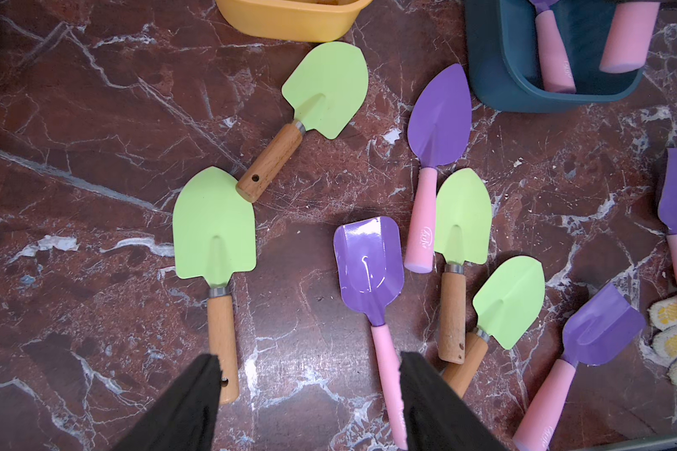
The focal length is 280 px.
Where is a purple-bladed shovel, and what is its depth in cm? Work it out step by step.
Location: (440, 123)
Edges: (407, 268), (454, 64)
Size in the image = √((454 - 407)² + (268 - 64)²) = 209 px
True size ≈ 21.4 cm
Depth = focal length × true size / size in the image = 280 × 21.4 / 209 = 28.7 cm
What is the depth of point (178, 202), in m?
0.259
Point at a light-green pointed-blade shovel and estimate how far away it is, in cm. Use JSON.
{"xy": [213, 216], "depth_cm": 27.0}
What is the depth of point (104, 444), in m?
0.248
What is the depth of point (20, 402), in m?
0.240
